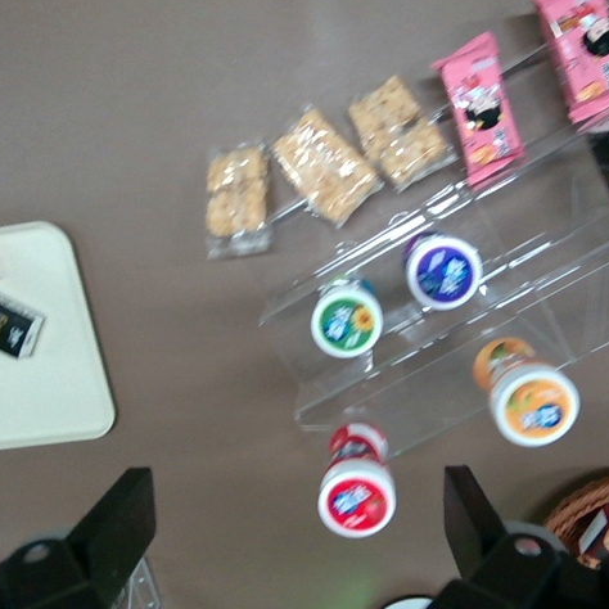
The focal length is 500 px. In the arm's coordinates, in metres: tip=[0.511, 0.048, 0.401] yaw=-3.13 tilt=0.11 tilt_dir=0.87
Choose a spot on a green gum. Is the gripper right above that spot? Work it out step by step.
Green gum: pixel (347, 320)
Where the gripper would land: (345, 305)
Error right in the picture ≈ 0.001 m
Error up in the picture ≈ -0.012 m
Picture right, in the arm's axes = (cos(yaw), sin(yaw)) = (cos(-3.13), sin(-3.13)) = (-1.000, -0.012)
Picture up, in the arm's axes = (-sin(yaw), cos(yaw)) = (0.012, -1.000)
Move = error right × picture right + error up × picture up = 0.001 × (-1.000, -0.012) + (-0.012) × (0.012, -1.000) = (-0.001, 0.012) m
Target = tip + move = (0.511, 0.048) + (-0.001, 0.012) = (0.510, 0.060) m
Length of the move = √((-0.001)² + 0.012²) = 0.012 m
Lined up (within 0.02 m)? 0.012 < 0.02, so yes
